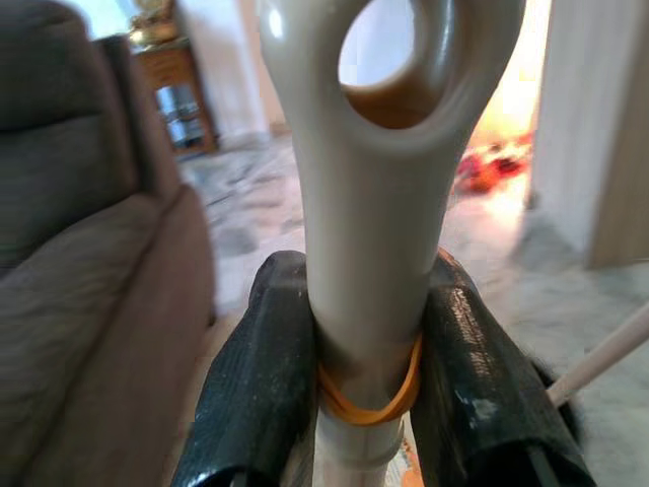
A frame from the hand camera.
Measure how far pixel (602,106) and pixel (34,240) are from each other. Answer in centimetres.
Around 135.0 centimetres, point to point.

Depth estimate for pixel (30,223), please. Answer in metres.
Its depth is about 0.825 metres.

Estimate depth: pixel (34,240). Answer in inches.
Looks like 32.7 inches.

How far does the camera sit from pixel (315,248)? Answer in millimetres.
About 64 millimetres.

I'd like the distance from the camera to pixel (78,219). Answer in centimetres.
The depth is 83.7 centimetres.

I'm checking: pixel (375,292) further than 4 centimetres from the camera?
Yes.

